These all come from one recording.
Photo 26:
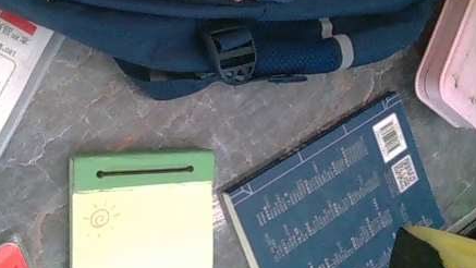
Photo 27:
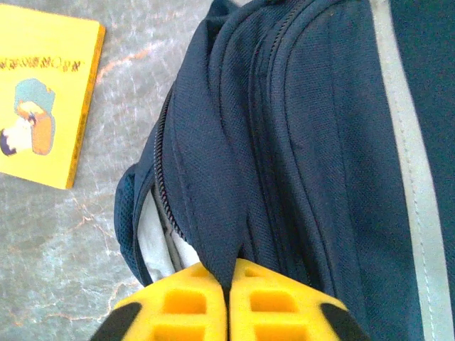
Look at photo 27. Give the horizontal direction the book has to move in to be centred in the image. right
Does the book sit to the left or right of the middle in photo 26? right
